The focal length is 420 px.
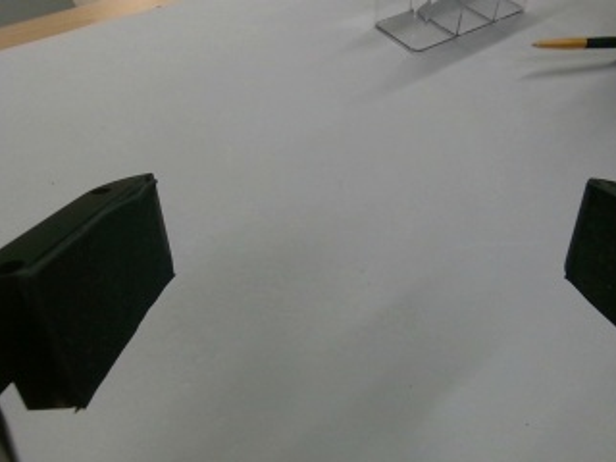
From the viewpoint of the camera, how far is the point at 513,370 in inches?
6.68

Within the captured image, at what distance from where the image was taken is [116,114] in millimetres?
301

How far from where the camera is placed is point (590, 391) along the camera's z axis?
16.1 centimetres

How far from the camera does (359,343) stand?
0.604 ft

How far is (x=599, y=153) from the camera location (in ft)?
0.790

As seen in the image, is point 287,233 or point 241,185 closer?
point 287,233

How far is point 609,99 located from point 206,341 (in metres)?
0.301

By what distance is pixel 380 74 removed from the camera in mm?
309

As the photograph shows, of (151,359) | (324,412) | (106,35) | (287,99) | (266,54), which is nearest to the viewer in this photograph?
(324,412)

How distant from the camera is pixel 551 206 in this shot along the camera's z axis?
8.65 inches

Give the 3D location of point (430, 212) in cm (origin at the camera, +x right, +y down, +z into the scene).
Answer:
(6.8, -1.0, 22.5)

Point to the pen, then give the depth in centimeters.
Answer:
[611,41], 28.7 centimeters

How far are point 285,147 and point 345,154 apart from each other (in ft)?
0.127

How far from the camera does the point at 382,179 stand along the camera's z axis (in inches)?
9.55

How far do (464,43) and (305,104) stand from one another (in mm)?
147

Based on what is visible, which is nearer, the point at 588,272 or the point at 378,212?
the point at 588,272

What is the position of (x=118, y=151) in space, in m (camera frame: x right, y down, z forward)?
(-0.120, -0.051, 0.276)

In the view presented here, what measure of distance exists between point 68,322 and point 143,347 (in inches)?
5.47
